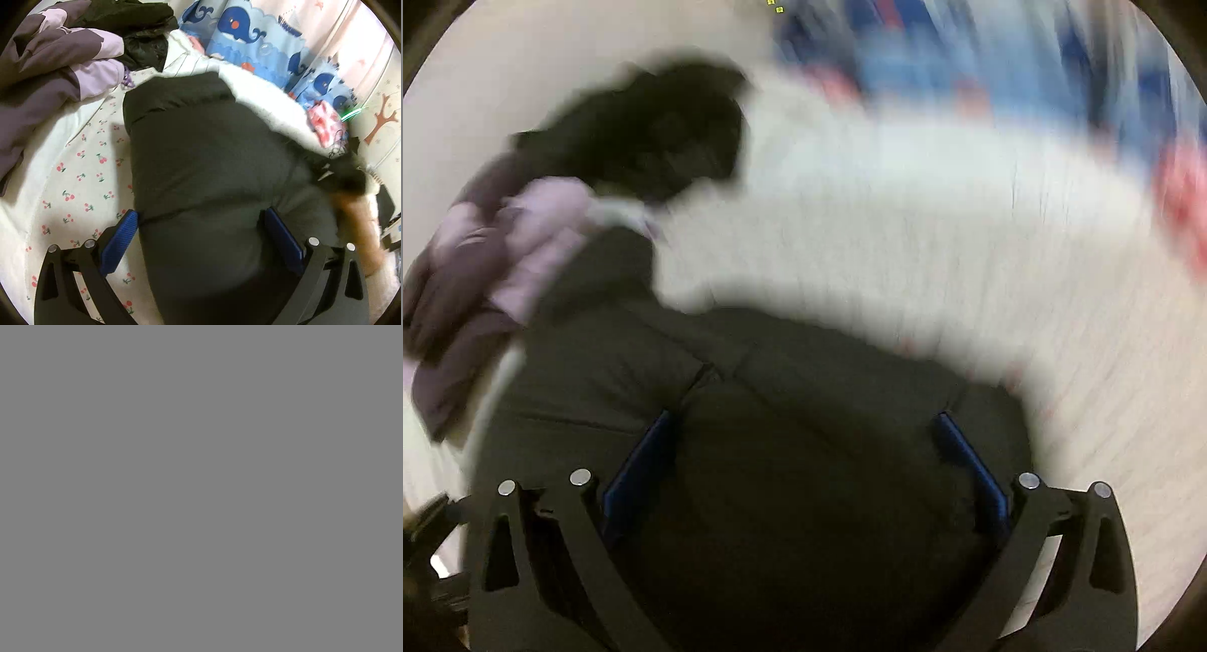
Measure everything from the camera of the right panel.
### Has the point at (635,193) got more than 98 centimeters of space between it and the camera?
no

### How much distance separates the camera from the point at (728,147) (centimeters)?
48.1

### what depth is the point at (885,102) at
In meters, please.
0.590

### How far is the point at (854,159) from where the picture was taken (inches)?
19.0

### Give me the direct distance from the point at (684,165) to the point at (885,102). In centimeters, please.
50.9

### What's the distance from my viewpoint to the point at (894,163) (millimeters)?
449

